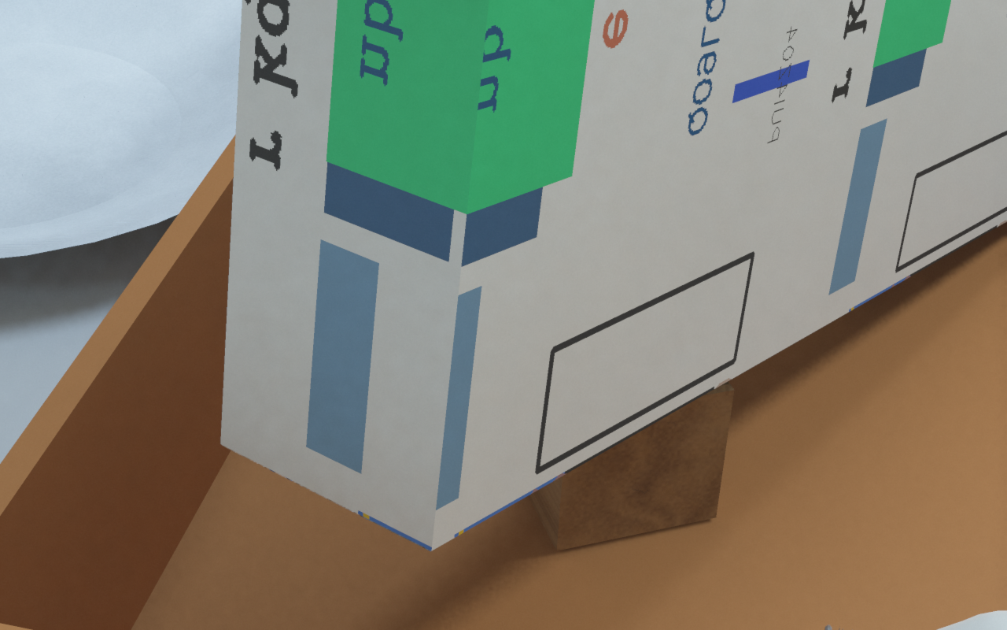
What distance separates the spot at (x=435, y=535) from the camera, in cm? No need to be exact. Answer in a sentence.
Along the camera's viewing axis, the spot at (x=435, y=535) is 32 centimetres out.
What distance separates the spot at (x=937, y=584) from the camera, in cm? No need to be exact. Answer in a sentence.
Along the camera's viewing axis, the spot at (x=937, y=584) is 42 centimetres out.
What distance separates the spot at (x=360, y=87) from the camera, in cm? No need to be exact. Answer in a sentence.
Along the camera's viewing axis, the spot at (x=360, y=87) is 30 centimetres out.
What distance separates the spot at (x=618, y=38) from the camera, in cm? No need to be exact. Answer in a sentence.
Along the camera's viewing axis, the spot at (x=618, y=38) is 32 centimetres out.
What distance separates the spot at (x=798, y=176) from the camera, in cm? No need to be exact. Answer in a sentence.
Along the camera's viewing axis, the spot at (x=798, y=176) is 39 centimetres out.
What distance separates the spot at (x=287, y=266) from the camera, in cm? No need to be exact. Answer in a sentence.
Along the camera's viewing axis, the spot at (x=287, y=266) is 32 centimetres out.
